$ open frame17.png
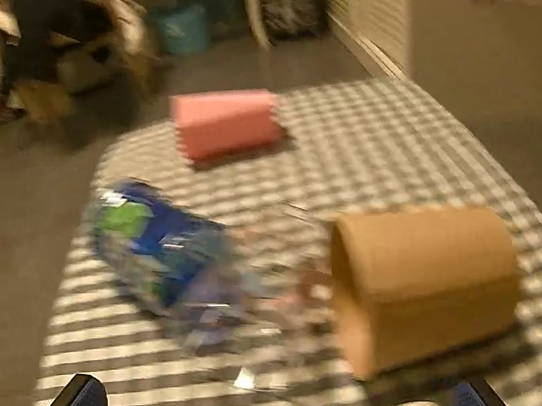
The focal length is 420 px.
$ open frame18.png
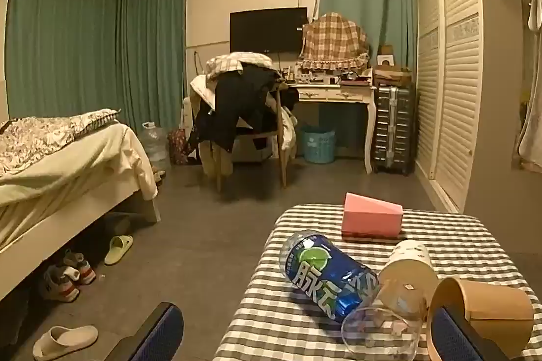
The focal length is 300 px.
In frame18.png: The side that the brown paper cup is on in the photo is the right.
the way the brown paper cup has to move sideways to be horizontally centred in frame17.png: left.
